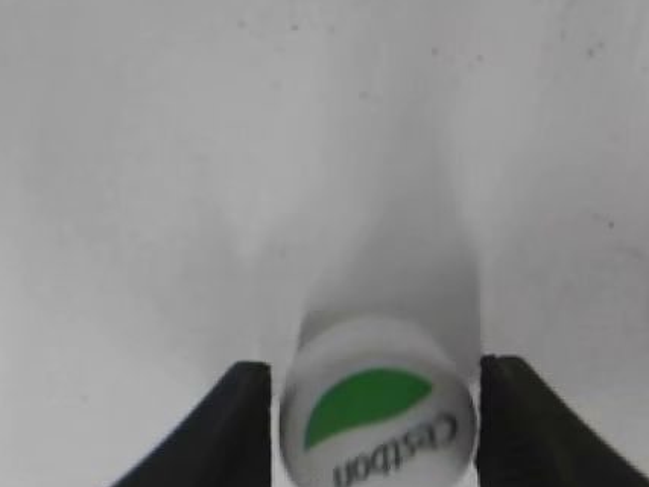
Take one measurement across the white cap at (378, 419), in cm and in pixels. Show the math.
Real size ≈ 2.9 cm
Endpoints: (280, 419), (474, 419)
Apparent size = 474 − 280 = 194 px
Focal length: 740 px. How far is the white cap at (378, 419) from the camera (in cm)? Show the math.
Distance = focal length × real size ÷ apparent size = 740 × 2.9 ÷ 194 = 11.1 cm
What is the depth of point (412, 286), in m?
0.117
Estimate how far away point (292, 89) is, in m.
0.110
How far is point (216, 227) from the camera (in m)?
0.115
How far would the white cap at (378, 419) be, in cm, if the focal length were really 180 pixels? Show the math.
Distance = focal length × real size ÷ apparent size = 180 × 2.9 ÷ 194 = 2.7 cm
